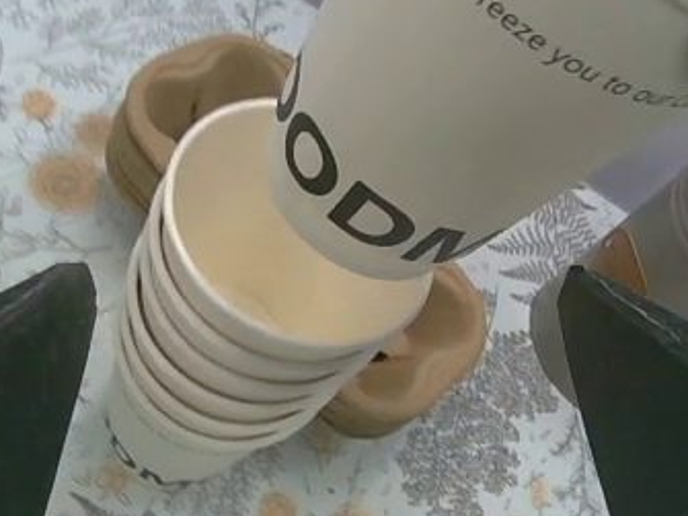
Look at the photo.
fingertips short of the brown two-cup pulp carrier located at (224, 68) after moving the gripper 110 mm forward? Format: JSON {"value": true}
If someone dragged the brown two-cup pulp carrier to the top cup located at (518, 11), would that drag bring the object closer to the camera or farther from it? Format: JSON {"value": "closer"}
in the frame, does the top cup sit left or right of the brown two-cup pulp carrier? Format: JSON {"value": "right"}
